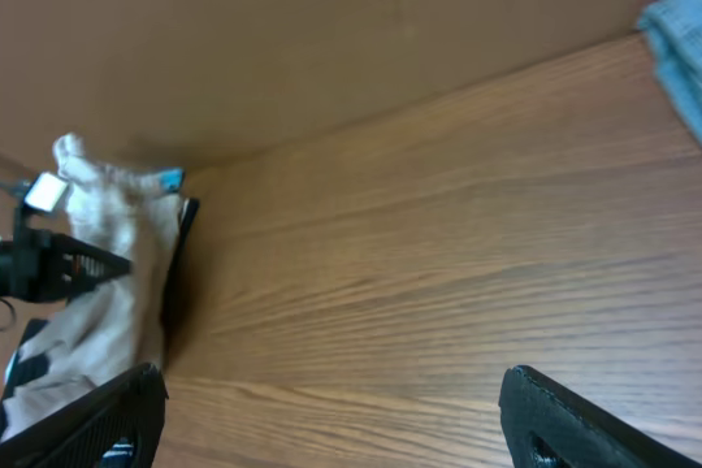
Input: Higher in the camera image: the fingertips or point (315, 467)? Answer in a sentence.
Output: The fingertips are higher in the camera image.
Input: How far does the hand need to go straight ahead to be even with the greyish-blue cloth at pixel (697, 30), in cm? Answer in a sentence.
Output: The axial distance from the jaws to the greyish-blue cloth at pixel (697, 30) is 31.6cm.
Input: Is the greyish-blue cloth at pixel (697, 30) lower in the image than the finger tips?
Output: No.
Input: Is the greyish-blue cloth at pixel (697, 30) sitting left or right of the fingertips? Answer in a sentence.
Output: Aligning the TCP with the greyish-blue cloth at pixel (697, 30) requires a shift to the right.
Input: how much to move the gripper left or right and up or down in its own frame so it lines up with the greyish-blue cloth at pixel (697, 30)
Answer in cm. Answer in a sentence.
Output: The alignment correction needed for the greyish-blue cloth at pixel (697, 30) in gripper coordinates is 30.1cm to the right and 7.9cm up.
